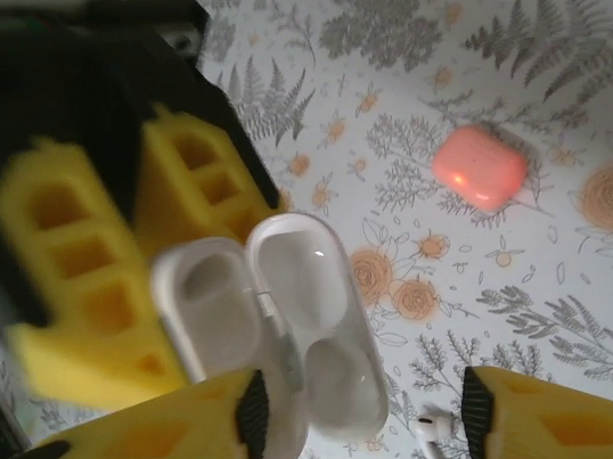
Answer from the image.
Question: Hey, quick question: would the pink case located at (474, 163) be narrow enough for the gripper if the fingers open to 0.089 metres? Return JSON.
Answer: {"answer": true}

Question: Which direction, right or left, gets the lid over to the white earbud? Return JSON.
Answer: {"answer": "right"}

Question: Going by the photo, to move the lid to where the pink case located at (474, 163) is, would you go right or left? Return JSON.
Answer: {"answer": "right"}

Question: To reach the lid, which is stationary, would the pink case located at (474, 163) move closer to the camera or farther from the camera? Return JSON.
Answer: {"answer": "closer"}

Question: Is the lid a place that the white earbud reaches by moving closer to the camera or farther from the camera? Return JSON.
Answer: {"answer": "closer"}

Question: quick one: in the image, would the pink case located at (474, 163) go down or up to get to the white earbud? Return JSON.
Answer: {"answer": "down"}

